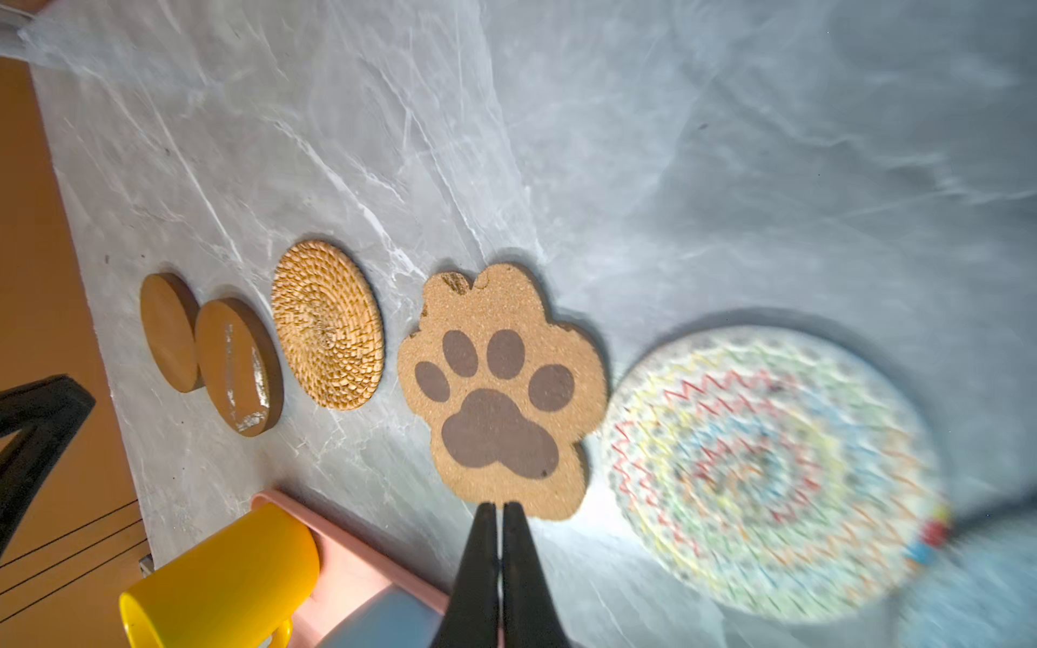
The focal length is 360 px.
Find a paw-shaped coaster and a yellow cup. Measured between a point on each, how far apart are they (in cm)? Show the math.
Paw-shaped coaster: at (502, 376), depth: about 17.6 cm
Yellow cup: at (224, 597), depth: about 23.6 cm
Offset across the image: about 23.2 cm
Depth offset = 23.6 - 17.6 = 6.0 cm
Total distance = sqrt(offset across the image^2 + depth offset^2) = sqrt(23.2^2 + 6.0^2) = 24.0 cm
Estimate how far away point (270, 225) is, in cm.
25.3
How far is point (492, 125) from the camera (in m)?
0.161
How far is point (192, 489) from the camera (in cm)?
42.6
